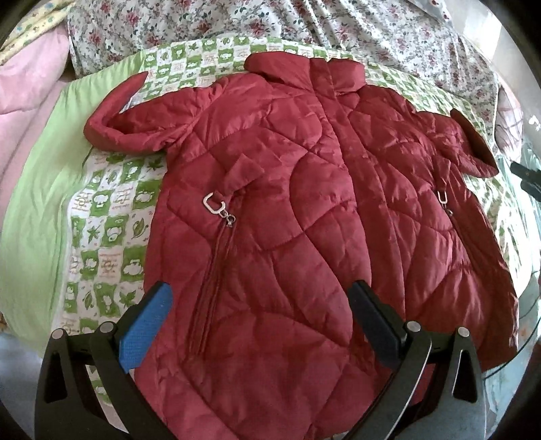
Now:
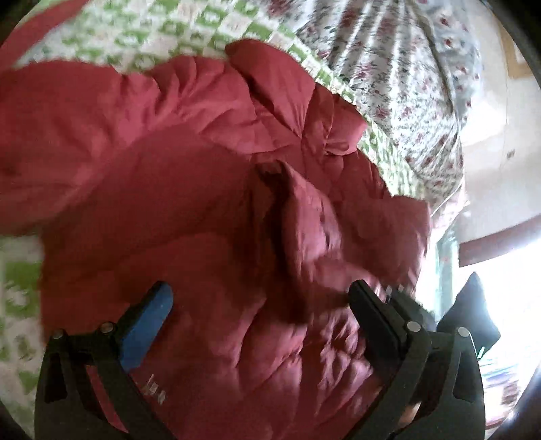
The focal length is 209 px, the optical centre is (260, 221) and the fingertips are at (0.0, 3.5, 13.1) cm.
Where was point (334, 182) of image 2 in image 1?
[355, 109]
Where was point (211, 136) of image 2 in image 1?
[245, 97]
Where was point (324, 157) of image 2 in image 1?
[337, 96]
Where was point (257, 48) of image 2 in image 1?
[257, 56]
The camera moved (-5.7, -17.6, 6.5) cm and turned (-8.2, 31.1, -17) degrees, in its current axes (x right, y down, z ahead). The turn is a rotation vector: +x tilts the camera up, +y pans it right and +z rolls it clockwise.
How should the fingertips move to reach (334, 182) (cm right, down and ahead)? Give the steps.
In image 1: (355, 109)
Lens distortion: too large to triangulate
Depth by eye ≈ 29.5 cm
Right of the camera ≈ 11.1 cm
Down from the camera ≈ -5.8 cm
Offset = (right, down, depth) − fingertips = (11.1, -5.8, 29.5) − (0.0, 3.5, 13.1) = (11.1, -9.3, 16.4) cm
Between the fingers? no
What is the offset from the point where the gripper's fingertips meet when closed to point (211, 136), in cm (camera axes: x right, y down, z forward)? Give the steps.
In image 1: (245, 97)
Lens distortion: too large to triangulate
Depth by eye ≈ 14.5 cm
Right of the camera ≈ -3.7 cm
Down from the camera ≈ -6.4 cm
Offset = (right, down, depth) − fingertips = (-3.7, -6.4, 14.5) − (0.0, 3.5, 13.1) = (-3.7, -9.9, 1.4) cm
Between the fingers? no
